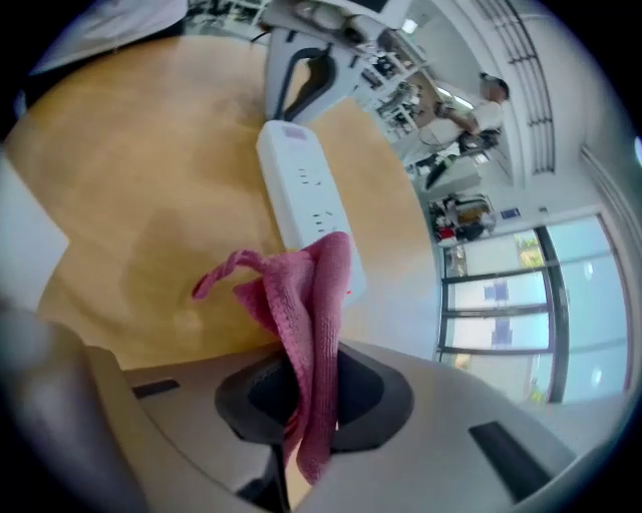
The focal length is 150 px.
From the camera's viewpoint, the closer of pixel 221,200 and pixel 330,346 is pixel 330,346.
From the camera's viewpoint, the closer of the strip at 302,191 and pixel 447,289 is the strip at 302,191.
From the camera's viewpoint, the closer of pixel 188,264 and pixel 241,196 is pixel 188,264.
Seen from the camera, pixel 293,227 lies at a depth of 13.0 cm.
